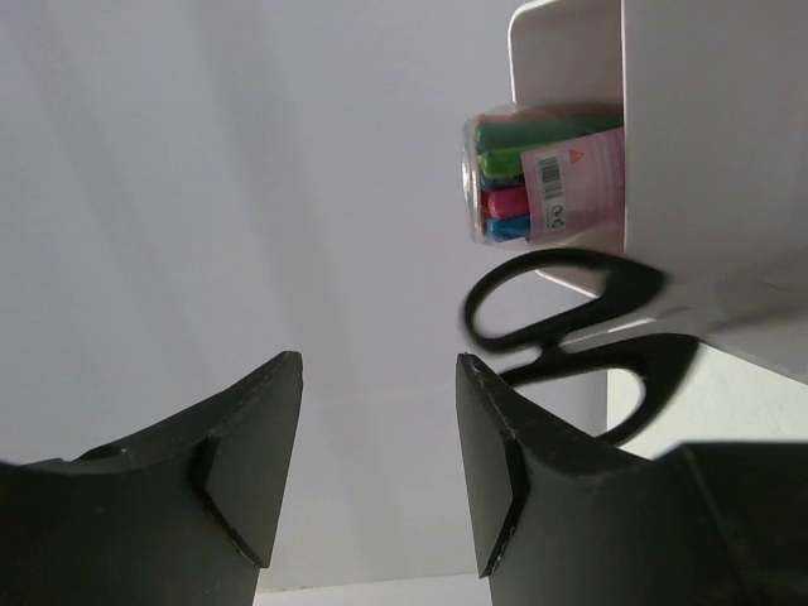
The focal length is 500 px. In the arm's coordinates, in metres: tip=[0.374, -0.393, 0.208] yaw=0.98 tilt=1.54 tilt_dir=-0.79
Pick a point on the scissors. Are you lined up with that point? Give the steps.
Scissors: at (647, 325)
Spot straight below the gripper: (554, 345)
Error right in the image ≈ -0.006 m (as if seen from straight overhead; perspective puts the point's pixel right of the landing spot)
Error up in the image ≈ 0.002 m
Image right, in the arm's axes = (cos(yaw), sin(yaw)) = (cos(0.98), sin(0.98)) = (0.557, 0.830)
Image up, in the arm's axes = (-sin(yaw), cos(yaw)) = (-0.830, 0.557)
Move = error right × image right + error up × image up = -0.006 × (0.557, 0.830) + 0.002 × (-0.830, 0.557) = (-0.005, -0.004) m
New position = tip + move = (0.374, -0.393) + (-0.005, -0.004) = (0.369, -0.397) m
Length of the move = √((-0.005)² + (-0.004)²) = 0.006 m
Lined up (within 0.02 m)? 0.006 < 0.02, so yes
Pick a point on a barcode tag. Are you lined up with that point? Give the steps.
Barcode tag: at (548, 164)
Spot straight below the gripper: (554, 345)
Error right in the image ≈ -0.040 m
Error up in the image ≈ -0.035 m (as if seen from straight overhead; perspective puts the point's pixel above the landing spot)
Image right, in the arm's axes = (cos(yaw), sin(yaw)) = (cos(0.98), sin(0.98)) = (0.557, 0.830)
Image up, in the arm's axes = (-sin(yaw), cos(yaw)) = (-0.830, 0.557)
Move = error right × image right + error up × image up = -0.040 × (0.557, 0.830) + (-0.035) × (-0.830, 0.557) = (0.007, -0.053) m
New position = tip + move = (0.374, -0.393) + (0.007, -0.053) = (0.381, -0.446) m
Length of the move = √(0.007² + (-0.053)²) = 0.053 m
Lined up (within 0.02 m)? 0.053 ≥ 0.02, so no
